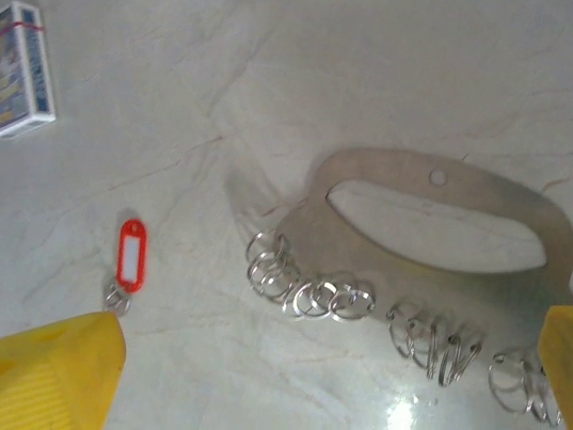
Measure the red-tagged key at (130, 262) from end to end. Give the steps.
True size ≈ 4.9 cm
Endpoints: (129, 292), (134, 219)
Apparent size = √((134 - 129)² + (292 - 219)²) = 73 px
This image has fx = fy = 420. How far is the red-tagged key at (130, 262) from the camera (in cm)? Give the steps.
Distance from the camera = focal length · true size / apparent size = 420 · 4.9 / 73 = 28.2 cm
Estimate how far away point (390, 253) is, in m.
0.205
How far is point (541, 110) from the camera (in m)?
0.176
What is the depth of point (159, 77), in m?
0.266
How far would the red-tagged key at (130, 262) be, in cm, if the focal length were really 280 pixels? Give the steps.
Distance from the camera = focal length · true size / apparent size = 280 · 4.9 / 73 = 18.8 cm
